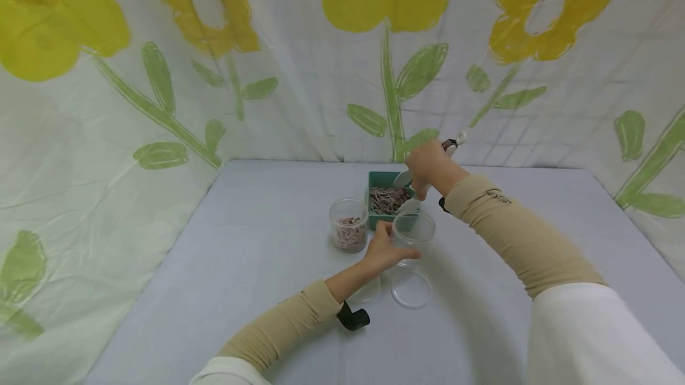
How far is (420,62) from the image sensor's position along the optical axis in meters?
0.499

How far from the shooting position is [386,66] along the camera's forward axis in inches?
19.97

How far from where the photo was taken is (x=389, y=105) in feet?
1.928

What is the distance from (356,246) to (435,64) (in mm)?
430

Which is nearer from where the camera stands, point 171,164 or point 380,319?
point 380,319

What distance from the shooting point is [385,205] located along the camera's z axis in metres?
0.587

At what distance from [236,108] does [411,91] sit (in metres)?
0.407

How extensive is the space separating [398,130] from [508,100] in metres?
0.240

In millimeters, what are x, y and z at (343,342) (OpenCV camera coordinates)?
(-4, 273, 417)

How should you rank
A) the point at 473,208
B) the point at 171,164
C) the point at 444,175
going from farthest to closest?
the point at 171,164
the point at 444,175
the point at 473,208

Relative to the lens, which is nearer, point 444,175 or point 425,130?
point 444,175

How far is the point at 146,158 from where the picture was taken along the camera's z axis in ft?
1.612

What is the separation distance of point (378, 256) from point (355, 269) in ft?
0.142

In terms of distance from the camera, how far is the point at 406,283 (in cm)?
47.2

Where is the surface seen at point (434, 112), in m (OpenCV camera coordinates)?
(0.201, -0.203, 0.580)

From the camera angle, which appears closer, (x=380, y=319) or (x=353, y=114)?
(x=380, y=319)

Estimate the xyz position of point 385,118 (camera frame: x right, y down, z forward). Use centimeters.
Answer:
(9.4, -19.5, 60.2)

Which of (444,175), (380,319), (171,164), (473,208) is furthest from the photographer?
(171,164)

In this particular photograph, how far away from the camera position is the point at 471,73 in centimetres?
50.2

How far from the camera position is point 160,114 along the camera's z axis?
0.507m

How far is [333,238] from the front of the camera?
0.524 meters

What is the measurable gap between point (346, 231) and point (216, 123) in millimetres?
449

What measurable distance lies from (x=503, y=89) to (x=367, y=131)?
0.298m
